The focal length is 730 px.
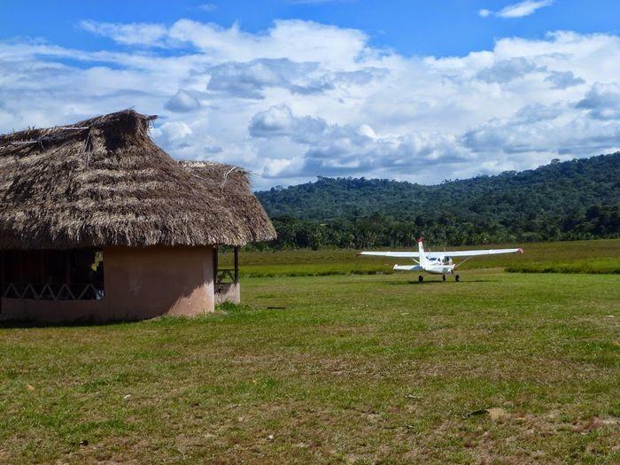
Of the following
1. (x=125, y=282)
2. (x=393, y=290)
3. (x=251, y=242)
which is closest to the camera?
(x=125, y=282)

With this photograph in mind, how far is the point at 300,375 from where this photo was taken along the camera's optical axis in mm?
10016

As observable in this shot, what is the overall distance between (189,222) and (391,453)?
424 inches

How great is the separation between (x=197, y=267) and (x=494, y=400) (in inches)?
413

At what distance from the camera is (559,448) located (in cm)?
652

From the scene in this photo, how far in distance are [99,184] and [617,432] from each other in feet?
42.5

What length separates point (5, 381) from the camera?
10.0 meters

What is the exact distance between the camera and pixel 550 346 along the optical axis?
37.9 ft

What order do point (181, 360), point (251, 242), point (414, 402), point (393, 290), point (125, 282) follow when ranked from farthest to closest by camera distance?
point (393, 290), point (251, 242), point (125, 282), point (181, 360), point (414, 402)

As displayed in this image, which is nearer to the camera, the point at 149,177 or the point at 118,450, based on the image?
the point at 118,450

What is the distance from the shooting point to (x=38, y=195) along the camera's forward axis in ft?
55.8

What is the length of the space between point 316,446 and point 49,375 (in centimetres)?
516

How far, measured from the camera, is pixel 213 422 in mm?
7723

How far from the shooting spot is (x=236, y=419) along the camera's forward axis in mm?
7844

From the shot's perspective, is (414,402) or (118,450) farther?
(414,402)

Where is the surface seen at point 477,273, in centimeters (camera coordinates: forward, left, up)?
(4381, -1011, -245)

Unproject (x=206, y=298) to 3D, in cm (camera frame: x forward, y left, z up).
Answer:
(1772, 251, -160)

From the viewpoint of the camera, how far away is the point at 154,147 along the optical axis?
18516 mm

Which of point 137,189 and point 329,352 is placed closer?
point 329,352

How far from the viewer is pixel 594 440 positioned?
21.9ft

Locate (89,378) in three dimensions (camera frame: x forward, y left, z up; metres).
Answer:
(10.06, 3.05, -2.02)

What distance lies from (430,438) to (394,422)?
642mm

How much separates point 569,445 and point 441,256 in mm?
31954
